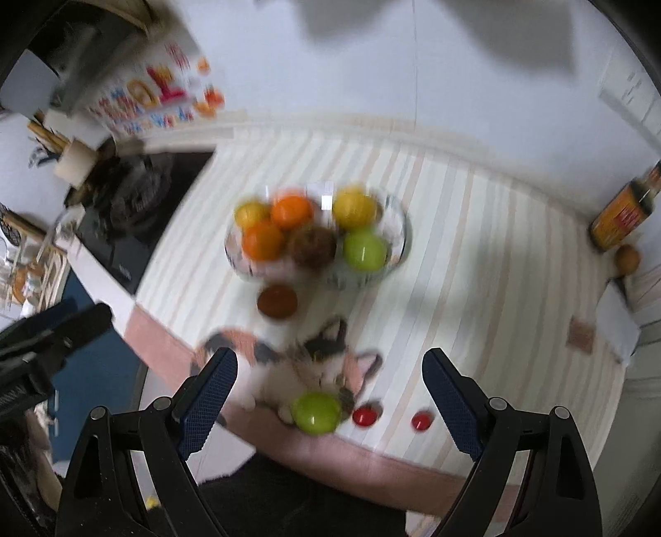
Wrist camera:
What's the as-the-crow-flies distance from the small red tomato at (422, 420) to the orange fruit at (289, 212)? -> Roughly 328 millimetres
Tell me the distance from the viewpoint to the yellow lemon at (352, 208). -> Roughly 320 millimetres
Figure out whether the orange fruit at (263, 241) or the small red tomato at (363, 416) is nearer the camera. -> The small red tomato
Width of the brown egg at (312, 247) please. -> Roughly 63 millimetres
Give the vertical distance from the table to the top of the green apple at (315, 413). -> Roughly 51 millimetres
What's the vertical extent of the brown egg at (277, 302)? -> Roughly 49 millimetres
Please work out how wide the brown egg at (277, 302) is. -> Roughly 53 millimetres
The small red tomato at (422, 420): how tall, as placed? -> Roughly 19 millimetres
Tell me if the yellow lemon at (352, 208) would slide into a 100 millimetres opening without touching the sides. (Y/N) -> Y
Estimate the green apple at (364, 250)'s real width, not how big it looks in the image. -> Roughly 56 millimetres
